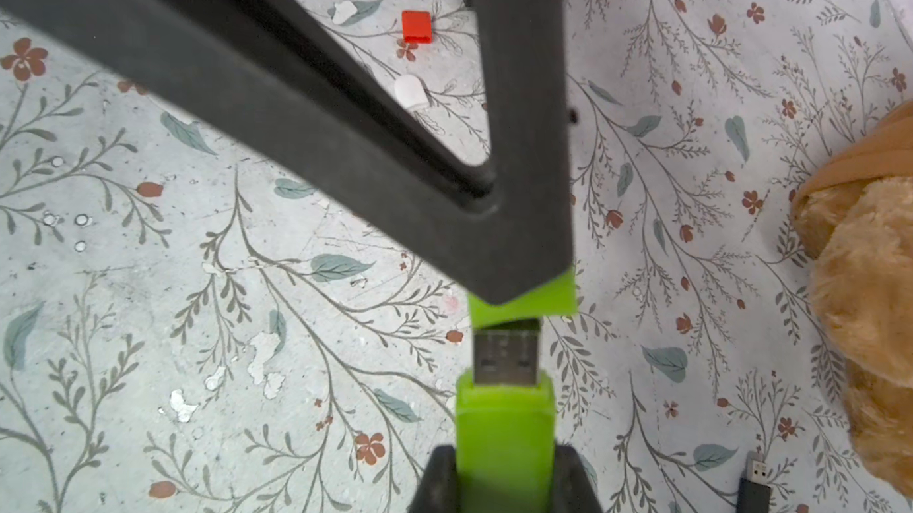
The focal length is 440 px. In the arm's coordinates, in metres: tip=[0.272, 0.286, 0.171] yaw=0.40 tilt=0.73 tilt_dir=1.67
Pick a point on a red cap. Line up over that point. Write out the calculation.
Red cap: pixel (416, 27)
Where the gripper would land: (506, 474)
Offset right in the image ~ -0.020 m
Offset up in the image ~ 0.192 m
Image right, in the arm's axes = (cos(yaw), sin(yaw)) = (cos(0.40), sin(0.40)) = (0.921, 0.389)
Image up, in the arm's axes = (-sin(yaw), cos(yaw)) = (-0.389, 0.921)
Move = offset right * image right + offset up * image up = -0.020 * (0.921, 0.389) + 0.192 * (-0.389, 0.921) = (-0.093, 0.169) m
Target = tip + move = (0.272, 0.286) + (-0.093, 0.169) = (0.179, 0.455) m
Distance to move = sqrt((-0.093)**2 + 0.169**2) = 0.193 m
Lined up before moving (within 0.02 m)? 0.193 >= 0.02, so no
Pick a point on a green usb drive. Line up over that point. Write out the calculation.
Green usb drive: pixel (504, 451)
Where the gripper would land: (506, 474)
Offset right in the image ~ -0.004 m
Offset up in the image ~ 0.007 m
Image right, in the arm's axes = (cos(yaw), sin(yaw)) = (cos(0.40), sin(0.40)) = (0.921, 0.389)
Image up, in the arm's axes = (-sin(yaw), cos(yaw)) = (-0.389, 0.921)
Move = offset right * image right + offset up * image up = -0.004 * (0.921, 0.389) + 0.007 * (-0.389, 0.921) = (-0.006, 0.005) m
Target = tip + move = (0.272, 0.286) + (-0.006, 0.005) = (0.266, 0.291) m
Distance to move = sqrt((-0.006)**2 + 0.005**2) = 0.008 m
Lined up before moving (within 0.02 m)? 0.008 < 0.02, so yes
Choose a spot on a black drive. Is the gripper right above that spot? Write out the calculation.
Black drive: pixel (752, 508)
Where the gripper would land: (506, 474)
Offset right in the image ~ 0.194 m
Offset up in the image ~ -0.069 m
Image right, in the arm's axes = (cos(yaw), sin(yaw)) = (cos(0.40), sin(0.40)) = (0.921, 0.389)
Image up, in the arm's axes = (-sin(yaw), cos(yaw)) = (-0.389, 0.921)
Move = offset right * image right + offset up * image up = 0.194 * (0.921, 0.389) + (-0.069) * (-0.389, 0.921) = (0.206, 0.012) m
Target = tip + move = (0.272, 0.286) + (0.206, 0.012) = (0.478, 0.298) m
Distance to move = sqrt(0.206**2 + 0.012**2) = 0.206 m
Lined up (within 0.02 m)? 0.206 >= 0.02, so no
